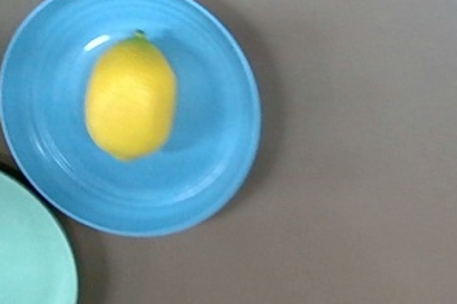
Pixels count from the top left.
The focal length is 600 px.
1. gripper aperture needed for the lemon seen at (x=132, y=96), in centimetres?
Somewhere near 6.1 cm.
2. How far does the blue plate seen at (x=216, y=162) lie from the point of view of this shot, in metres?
Looks like 0.457 m.
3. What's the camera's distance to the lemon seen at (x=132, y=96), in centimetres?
Roughly 40.2 cm.
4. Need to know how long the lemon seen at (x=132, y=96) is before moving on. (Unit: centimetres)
around 8.7 cm
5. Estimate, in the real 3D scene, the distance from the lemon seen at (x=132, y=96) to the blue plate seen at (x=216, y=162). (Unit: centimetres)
About 8.8 cm.
